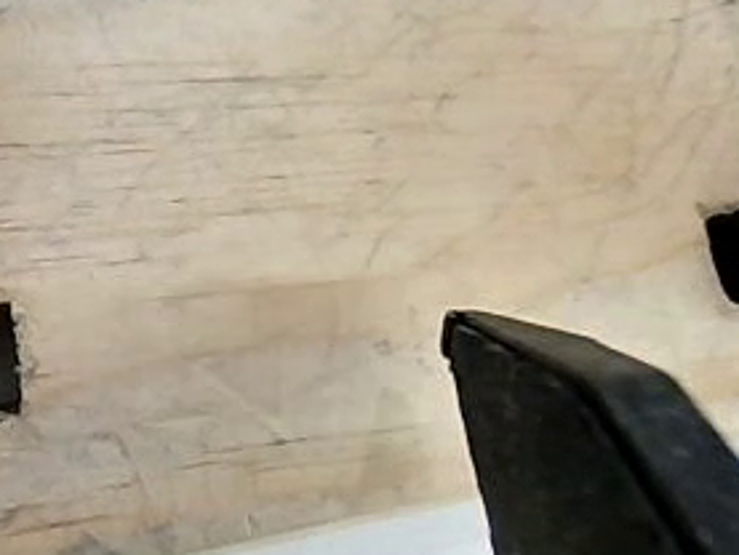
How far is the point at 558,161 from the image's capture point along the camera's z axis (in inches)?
5.30

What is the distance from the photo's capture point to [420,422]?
11.4cm

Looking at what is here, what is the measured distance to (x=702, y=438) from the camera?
70 millimetres

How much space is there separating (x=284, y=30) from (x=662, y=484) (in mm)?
83

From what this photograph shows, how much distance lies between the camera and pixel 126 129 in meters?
0.11

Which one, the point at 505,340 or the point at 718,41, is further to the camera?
the point at 718,41

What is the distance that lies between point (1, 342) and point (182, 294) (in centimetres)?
2.4

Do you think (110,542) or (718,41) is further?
(718,41)

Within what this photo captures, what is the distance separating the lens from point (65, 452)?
9.3 cm

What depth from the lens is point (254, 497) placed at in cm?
10.2

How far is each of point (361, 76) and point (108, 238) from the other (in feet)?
0.15

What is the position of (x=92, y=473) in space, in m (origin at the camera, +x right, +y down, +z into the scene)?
(-0.033, 0.024, 0.094)

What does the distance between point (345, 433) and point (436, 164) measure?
43mm

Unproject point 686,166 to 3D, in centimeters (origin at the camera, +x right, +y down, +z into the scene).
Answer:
(5.0, -1.8, 14.5)

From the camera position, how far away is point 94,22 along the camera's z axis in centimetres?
10.9

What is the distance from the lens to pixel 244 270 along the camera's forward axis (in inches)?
4.27

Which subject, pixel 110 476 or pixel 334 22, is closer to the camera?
pixel 110 476

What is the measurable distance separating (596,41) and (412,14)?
33 millimetres

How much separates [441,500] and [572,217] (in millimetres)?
49

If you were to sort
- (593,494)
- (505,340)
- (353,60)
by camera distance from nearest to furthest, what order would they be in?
(593,494)
(505,340)
(353,60)

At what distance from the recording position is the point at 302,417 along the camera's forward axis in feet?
0.35

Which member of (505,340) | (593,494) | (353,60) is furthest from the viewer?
(353,60)

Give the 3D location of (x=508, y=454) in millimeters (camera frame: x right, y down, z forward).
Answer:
(14, 19, 90)
